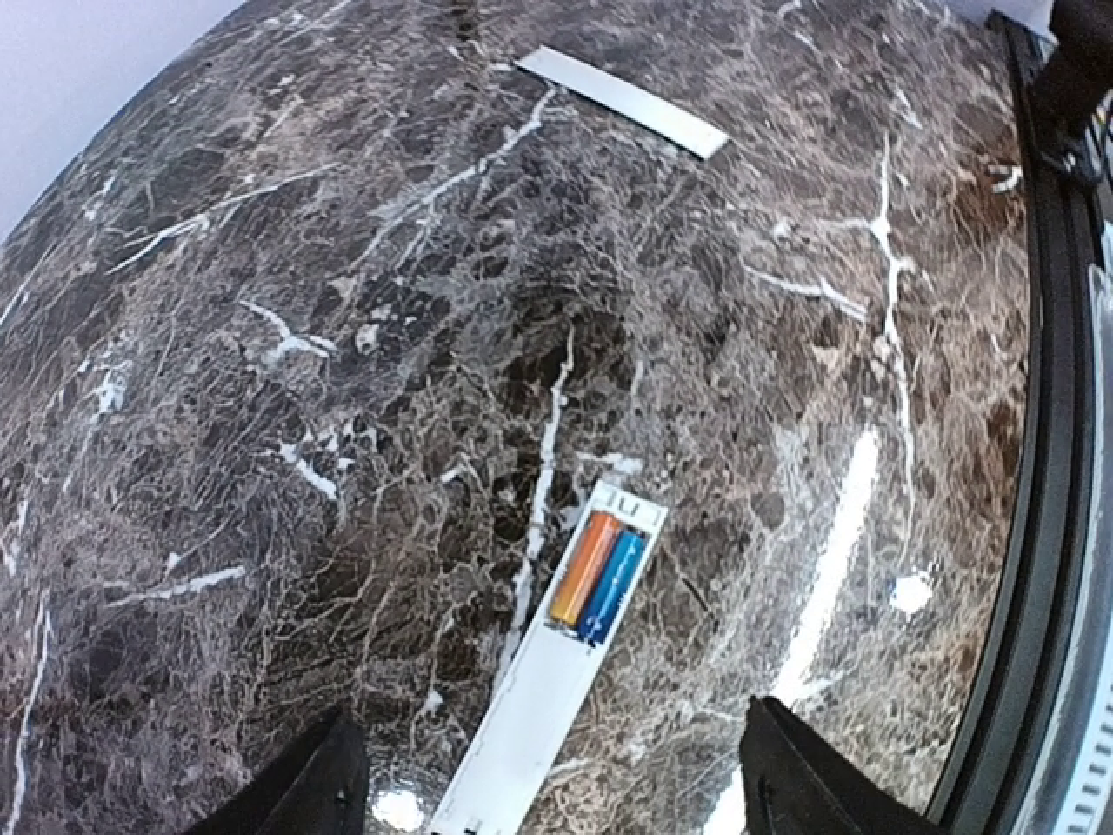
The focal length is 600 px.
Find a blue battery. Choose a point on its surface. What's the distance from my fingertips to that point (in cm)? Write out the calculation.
Where the fingertips would meet: pixel (556, 736), depth ~ 9.2 cm
Blue battery: pixel (597, 618), depth ~ 20.6 cm
Forward = object depth - fingertip depth = 20.6 - 9.2 = 11.4 cm
Right of the fingertips ~ 1.7 cm
Down from the fingertips ~ 1.7 cm
Total distance = sqrt(forward**2 + right**2 + down**2) = sqrt(11.4**2 + 1.7**2 + 1.7**2) = 11.7 cm
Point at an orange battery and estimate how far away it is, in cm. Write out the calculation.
Location: (604, 529)
Opposite edges: (560, 621), (610, 515)
Size in pixels = sqrt((610 - 560)**2 + (621 - 515)**2) = 117 px
Physical size ~ 4.3 cm
Depth = focal length * physical size / size in pixels = 600 * 4.3 / 117 = 22.1 cm
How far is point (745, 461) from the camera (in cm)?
24.9
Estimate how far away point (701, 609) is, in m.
0.23
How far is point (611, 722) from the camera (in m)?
0.21
